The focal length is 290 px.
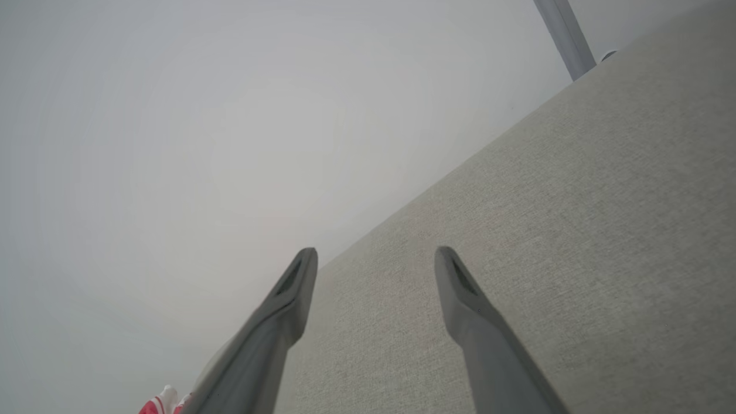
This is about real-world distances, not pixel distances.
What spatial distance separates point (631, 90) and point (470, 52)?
257mm

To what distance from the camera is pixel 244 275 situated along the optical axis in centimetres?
62.7

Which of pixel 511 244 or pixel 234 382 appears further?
pixel 511 244

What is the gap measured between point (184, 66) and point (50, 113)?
25.9 cm

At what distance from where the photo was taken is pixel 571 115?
298mm

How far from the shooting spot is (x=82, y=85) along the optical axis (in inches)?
17.46

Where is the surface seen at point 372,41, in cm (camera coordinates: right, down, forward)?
(0.7, -26.4, 45.7)

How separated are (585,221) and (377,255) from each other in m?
0.236

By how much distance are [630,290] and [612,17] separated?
546 millimetres

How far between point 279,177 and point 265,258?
185 millimetres

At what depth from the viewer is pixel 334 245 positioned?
0.620 meters

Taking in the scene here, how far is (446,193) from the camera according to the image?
36.4cm

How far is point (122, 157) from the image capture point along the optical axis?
500 millimetres

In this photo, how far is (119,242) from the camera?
0.571m

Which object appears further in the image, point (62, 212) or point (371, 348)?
point (62, 212)

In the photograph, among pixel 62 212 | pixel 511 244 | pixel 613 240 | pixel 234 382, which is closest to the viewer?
pixel 234 382

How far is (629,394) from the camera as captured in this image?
0.442ft

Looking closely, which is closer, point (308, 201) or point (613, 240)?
point (613, 240)

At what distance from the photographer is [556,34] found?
1.520 ft

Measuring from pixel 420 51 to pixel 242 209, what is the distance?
429 mm

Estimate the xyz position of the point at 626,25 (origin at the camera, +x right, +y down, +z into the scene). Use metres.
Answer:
(0.444, -0.312, 0.466)

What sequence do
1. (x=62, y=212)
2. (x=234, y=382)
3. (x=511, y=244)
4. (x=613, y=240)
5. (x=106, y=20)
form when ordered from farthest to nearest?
(x=62, y=212), (x=106, y=20), (x=511, y=244), (x=613, y=240), (x=234, y=382)

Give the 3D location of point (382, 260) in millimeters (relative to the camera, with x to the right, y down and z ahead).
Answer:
(18, 68, 367)
